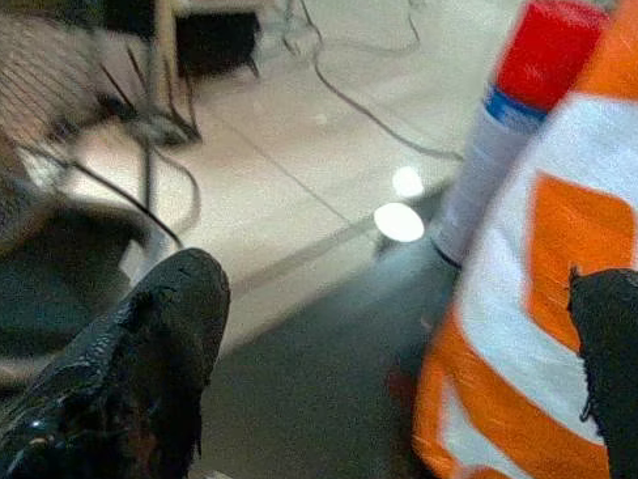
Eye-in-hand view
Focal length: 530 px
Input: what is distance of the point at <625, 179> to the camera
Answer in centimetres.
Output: 16.7
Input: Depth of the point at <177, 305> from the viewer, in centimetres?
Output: 8.0
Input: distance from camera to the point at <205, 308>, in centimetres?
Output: 9.0
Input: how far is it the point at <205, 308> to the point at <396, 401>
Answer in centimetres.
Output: 24.7
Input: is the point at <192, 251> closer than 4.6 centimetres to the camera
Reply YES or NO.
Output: NO
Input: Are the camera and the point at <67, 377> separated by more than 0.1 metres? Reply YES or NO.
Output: NO
